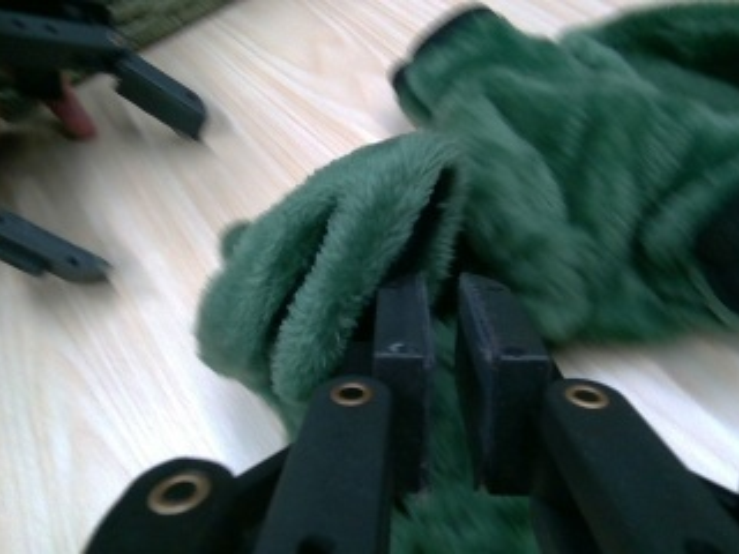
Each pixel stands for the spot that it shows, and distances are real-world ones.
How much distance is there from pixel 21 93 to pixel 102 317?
0.390ft

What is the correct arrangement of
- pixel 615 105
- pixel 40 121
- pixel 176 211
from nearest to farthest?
pixel 615 105 → pixel 176 211 → pixel 40 121

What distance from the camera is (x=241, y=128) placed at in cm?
24.6

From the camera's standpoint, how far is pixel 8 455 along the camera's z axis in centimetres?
18.0

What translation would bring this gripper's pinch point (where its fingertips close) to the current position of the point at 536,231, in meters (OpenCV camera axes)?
(0.033, -0.019, 0.025)

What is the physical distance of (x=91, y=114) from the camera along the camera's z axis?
0.276 m

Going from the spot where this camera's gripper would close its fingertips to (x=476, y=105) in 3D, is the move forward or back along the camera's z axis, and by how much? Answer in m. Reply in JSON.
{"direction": "forward", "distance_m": 0.050}

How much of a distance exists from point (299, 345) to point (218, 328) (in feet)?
0.080

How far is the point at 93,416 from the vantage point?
182 mm

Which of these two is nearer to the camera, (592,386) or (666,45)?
(592,386)

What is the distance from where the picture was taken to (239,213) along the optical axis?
21.7cm

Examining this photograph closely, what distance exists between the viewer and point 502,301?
0.291 feet

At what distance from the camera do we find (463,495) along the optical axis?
10.6 cm

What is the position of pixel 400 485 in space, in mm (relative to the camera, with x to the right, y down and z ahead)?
(5, 31, 74)

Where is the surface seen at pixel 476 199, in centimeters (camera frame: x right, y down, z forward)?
(3.1, -2.2, 14.2)

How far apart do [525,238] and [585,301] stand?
26 millimetres

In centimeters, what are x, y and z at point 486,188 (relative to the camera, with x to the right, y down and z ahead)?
(3.3, -2.5, 14.2)

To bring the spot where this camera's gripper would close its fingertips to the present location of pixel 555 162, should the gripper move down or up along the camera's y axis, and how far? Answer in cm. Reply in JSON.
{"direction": "up", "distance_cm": 4.1}

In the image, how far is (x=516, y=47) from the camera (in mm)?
181

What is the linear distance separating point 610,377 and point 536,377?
0.321 feet

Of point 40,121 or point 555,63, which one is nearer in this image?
point 555,63

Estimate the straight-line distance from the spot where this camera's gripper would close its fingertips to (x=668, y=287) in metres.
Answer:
0.076

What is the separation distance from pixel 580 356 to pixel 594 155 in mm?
63

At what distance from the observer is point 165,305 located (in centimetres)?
20.1

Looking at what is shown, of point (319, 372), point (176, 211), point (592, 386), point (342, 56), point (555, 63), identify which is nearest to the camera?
point (592, 386)

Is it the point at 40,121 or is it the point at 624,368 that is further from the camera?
the point at 40,121
